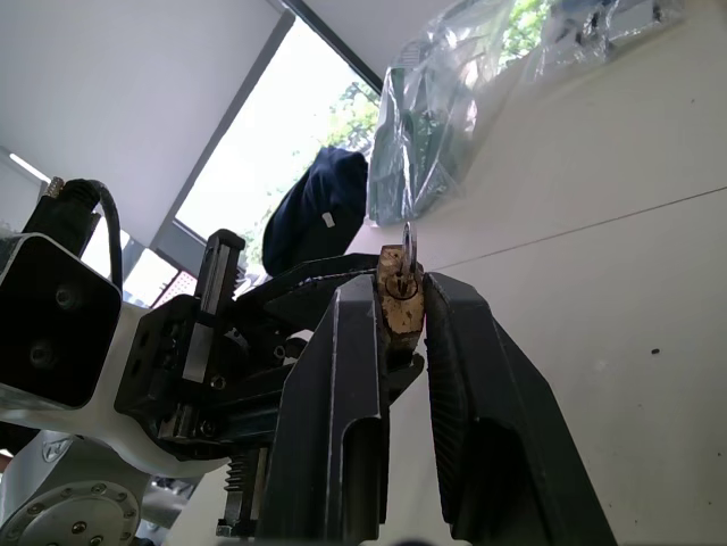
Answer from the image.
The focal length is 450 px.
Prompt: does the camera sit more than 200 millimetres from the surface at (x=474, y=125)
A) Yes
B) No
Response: A) Yes

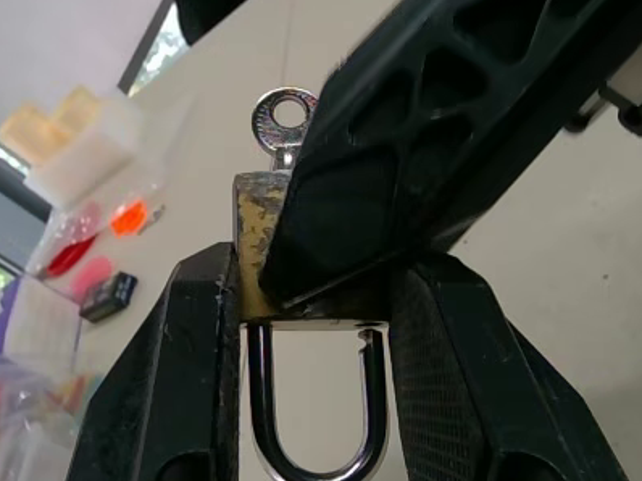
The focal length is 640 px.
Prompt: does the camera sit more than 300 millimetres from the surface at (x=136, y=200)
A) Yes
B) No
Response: A) Yes

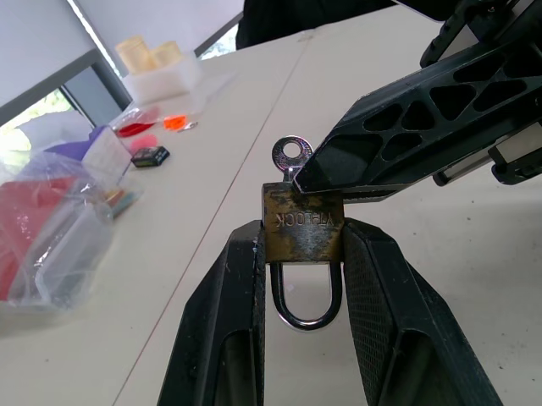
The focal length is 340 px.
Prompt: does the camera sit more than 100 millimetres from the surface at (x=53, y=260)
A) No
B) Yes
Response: B) Yes

